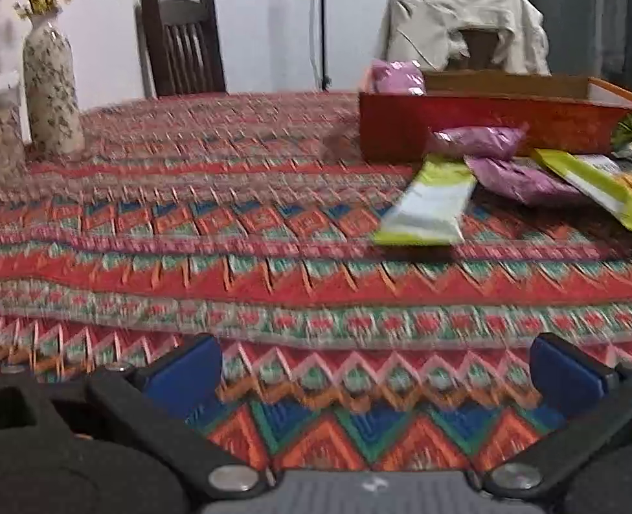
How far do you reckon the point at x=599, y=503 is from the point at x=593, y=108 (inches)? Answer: I get 18 in.
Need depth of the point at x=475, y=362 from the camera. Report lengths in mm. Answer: 208 mm, roughly.
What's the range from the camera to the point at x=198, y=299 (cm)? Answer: It's 27 cm away.
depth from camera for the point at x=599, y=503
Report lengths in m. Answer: 0.05 m, roughly.
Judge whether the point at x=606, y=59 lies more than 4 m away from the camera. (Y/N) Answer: N.
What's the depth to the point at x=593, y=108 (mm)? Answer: The camera is 401 mm from the point at x=593, y=108.
